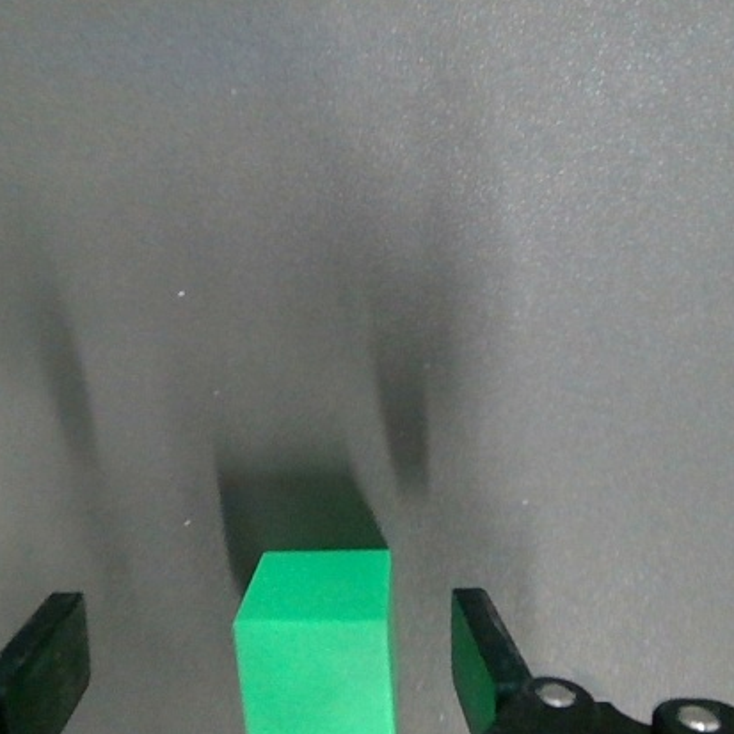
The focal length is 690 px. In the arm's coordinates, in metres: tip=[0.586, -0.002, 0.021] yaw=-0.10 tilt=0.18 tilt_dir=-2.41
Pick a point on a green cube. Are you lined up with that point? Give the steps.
Green cube: at (315, 614)
Where the gripper would land: (271, 641)
Gap right in the image ≈ 0.012 m
Gap up in the image ≈ 0.012 m
Image right, in the arm's axes = (cos(yaw), sin(yaw)) = (cos(-0.10), sin(-0.10)) = (0.995, -0.100)
Image up, in the arm's axes = (-sin(yaw), cos(yaw)) = (0.100, 0.995)
Move = gap right × image right + gap up × image up = 0.012 × (0.995, -0.100) + 0.012 × (0.100, 0.995) = (0.013, 0.011) m
New position = tip + move = (0.586, -0.002) + (0.013, 0.011) = (0.599, 0.009) m
Length of the move = √(0.013² + 0.011²) = 0.017 m
Lined up (within 0.02 m)? 0.017 < 0.02, so yes
